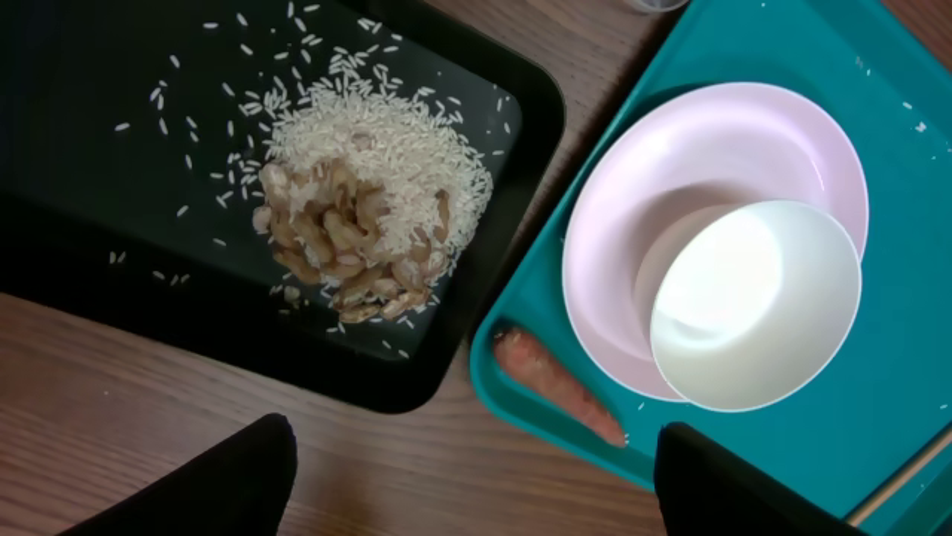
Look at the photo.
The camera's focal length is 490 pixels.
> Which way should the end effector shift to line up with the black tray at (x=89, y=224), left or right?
left
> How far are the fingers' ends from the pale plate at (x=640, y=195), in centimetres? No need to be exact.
about 21 centimeters
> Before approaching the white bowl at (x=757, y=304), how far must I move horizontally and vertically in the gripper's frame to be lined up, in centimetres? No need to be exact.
17 centimeters right, 8 centimeters down
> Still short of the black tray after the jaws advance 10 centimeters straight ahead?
yes
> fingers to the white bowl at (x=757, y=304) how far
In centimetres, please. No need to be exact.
about 27 centimeters
